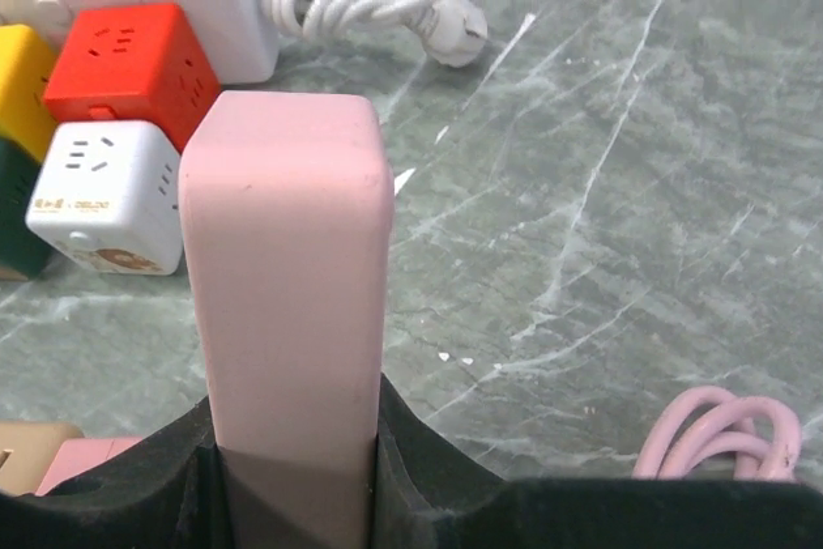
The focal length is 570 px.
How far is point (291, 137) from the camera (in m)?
0.075
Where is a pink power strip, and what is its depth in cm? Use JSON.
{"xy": [286, 177], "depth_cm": 7.0}
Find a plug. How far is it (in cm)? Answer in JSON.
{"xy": [102, 209], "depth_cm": 25.0}
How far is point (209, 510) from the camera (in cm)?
9.7
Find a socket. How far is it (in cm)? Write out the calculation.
Pixel: (133, 72)
Edges: (63, 49), (219, 88)
Apparent size = √((219 − 63)² + (88 − 49)²) = 161 px
True size ≈ 7.8 cm
Depth = focal length × true size ÷ apparent size = 570 × 7.8 ÷ 161 = 27.6 cm
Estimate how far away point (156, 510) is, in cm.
6.9
